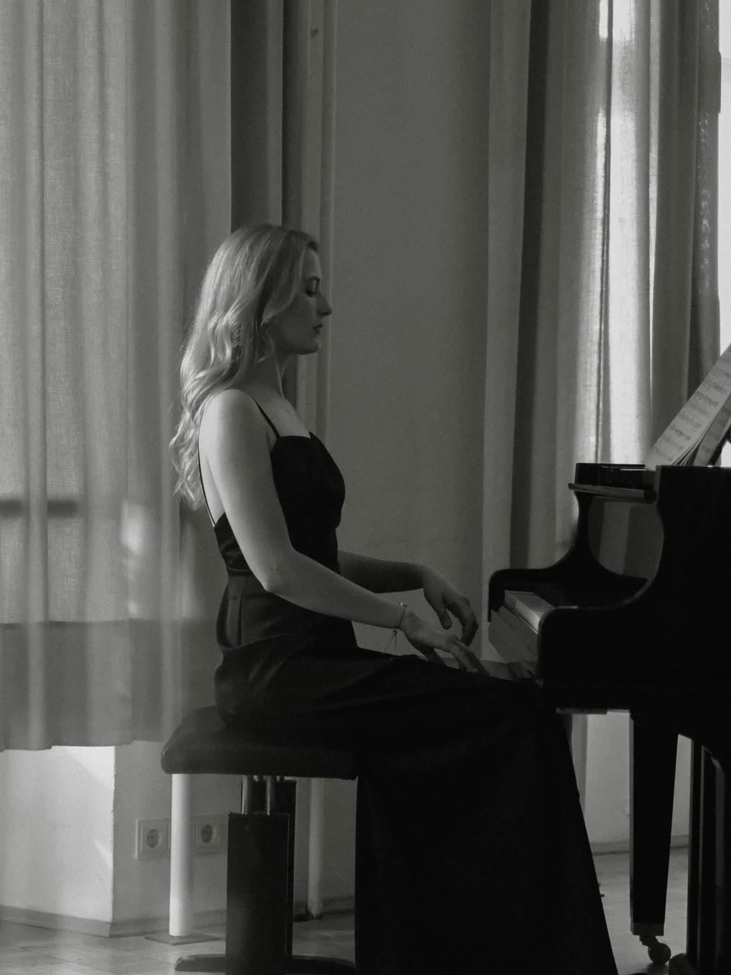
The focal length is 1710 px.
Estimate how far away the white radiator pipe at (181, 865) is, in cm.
363.3
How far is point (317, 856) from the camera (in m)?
3.871
